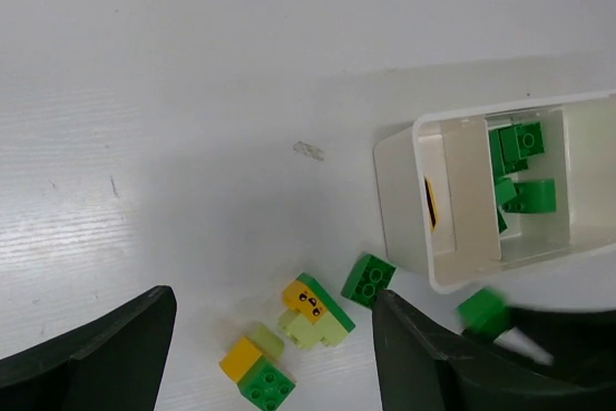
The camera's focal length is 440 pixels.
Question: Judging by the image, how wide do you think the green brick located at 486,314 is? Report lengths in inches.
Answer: roughly 1.3 in

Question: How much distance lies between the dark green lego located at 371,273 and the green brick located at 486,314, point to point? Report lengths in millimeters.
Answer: Approximately 118 mm.

